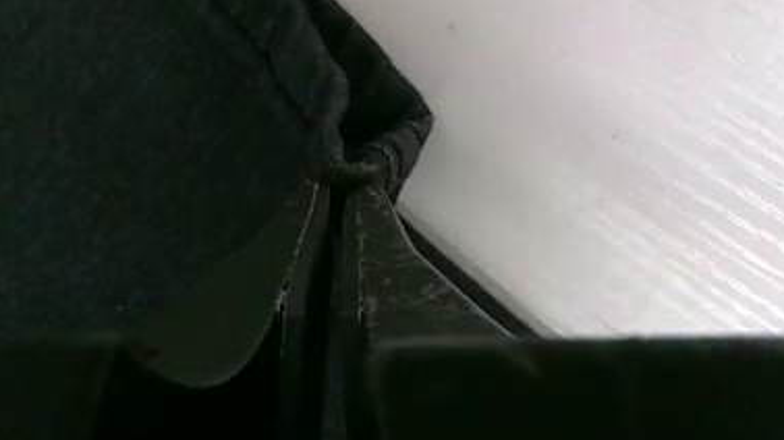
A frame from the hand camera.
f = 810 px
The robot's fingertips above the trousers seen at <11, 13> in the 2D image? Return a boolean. false
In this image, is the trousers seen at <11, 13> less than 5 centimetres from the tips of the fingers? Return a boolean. false
